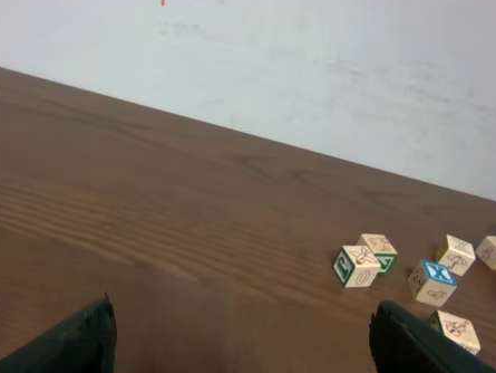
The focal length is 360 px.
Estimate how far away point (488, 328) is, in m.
0.355
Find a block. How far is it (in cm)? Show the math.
Position in the image: (431, 280)
Endpoints: (425, 303), (438, 264)
Size in the image = √((438 − 425)² + (303 − 264)²) = 41 px
Real size ≈ 4.2 cm
Depth = focal length × real size / size in the image = 360 × 4.2 / 41 = 36.9 cm
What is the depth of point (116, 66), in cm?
57.1
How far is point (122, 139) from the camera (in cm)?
49.2
